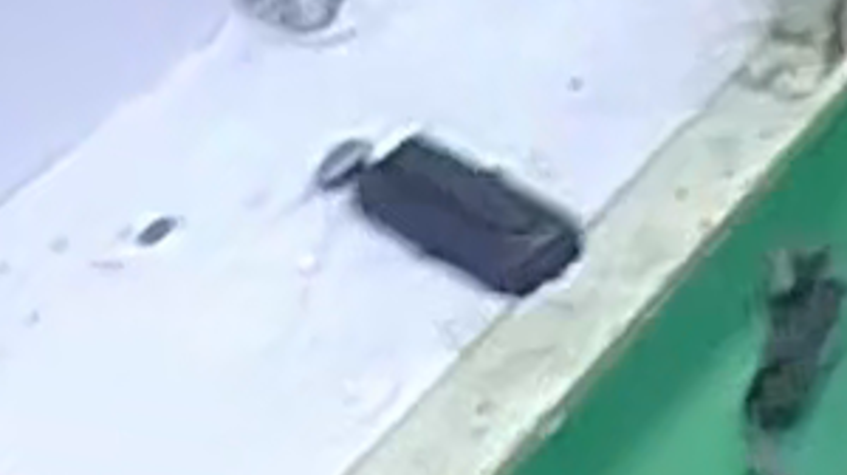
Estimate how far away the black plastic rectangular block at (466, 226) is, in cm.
93.7
